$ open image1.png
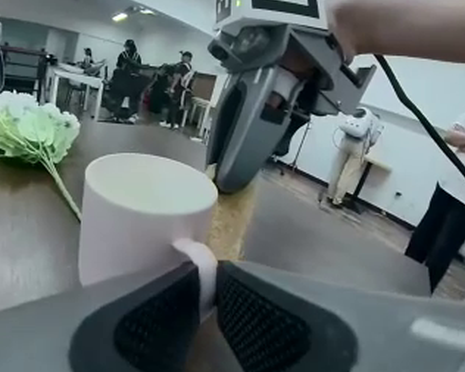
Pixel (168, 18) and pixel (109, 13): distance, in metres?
1.49m
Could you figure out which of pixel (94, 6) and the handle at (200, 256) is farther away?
Pixel (94, 6)
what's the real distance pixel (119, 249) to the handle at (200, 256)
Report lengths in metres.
0.04m
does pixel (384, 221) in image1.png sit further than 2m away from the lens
Yes
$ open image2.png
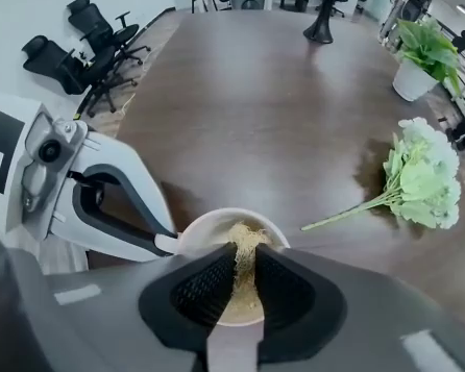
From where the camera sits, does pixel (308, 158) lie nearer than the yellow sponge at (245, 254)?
No
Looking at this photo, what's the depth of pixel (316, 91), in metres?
0.25m
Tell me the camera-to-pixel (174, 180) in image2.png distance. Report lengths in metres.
0.23m
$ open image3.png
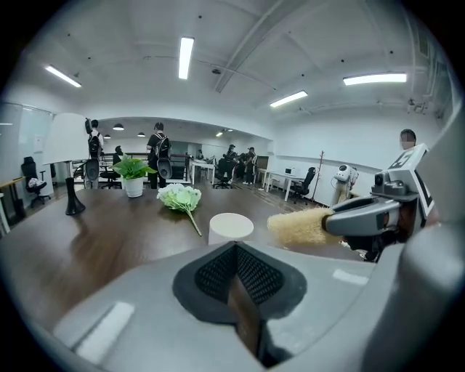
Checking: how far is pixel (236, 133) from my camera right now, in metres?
4.94m
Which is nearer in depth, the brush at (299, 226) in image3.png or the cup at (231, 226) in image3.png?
The brush
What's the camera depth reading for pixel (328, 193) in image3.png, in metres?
2.61m
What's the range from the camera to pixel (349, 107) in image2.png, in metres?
0.23m
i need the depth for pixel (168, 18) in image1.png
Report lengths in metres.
3.04m
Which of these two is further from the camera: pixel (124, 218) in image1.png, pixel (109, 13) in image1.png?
Pixel (109, 13) in image1.png
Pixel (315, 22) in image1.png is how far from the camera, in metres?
0.12m
